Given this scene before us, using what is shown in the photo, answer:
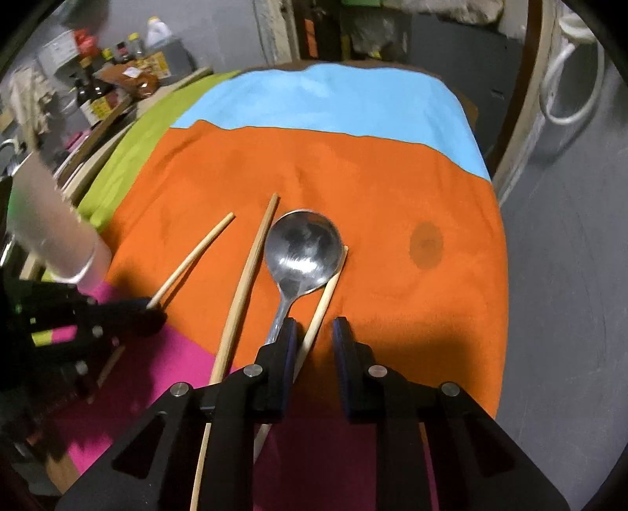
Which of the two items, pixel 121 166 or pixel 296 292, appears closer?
pixel 296 292

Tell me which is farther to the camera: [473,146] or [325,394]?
[473,146]

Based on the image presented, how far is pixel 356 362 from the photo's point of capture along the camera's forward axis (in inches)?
3.32

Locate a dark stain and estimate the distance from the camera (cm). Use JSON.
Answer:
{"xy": [426, 244], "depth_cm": 13.1}

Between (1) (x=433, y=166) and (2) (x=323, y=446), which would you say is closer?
(2) (x=323, y=446)

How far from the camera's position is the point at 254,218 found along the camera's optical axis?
0.155m

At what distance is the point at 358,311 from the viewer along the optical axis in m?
0.118

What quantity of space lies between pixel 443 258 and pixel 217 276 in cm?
13.5

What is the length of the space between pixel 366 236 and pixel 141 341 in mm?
159

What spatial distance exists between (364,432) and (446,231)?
4.82 inches

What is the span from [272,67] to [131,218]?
320 millimetres

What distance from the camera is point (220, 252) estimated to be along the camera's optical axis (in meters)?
0.146

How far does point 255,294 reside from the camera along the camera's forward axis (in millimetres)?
129

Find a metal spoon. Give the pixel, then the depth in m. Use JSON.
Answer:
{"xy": [302, 252], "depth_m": 0.125}

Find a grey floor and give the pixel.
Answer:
(569, 275)

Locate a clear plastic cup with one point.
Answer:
(55, 236)

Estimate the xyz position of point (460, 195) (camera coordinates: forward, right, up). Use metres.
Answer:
(0.143, 0.105, 0.047)

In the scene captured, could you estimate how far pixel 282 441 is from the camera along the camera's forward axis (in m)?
0.093

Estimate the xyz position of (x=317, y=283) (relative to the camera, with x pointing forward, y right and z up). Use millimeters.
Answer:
(125, 3, -11)

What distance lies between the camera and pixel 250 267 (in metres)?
0.134

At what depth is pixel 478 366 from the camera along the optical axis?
9.6 cm
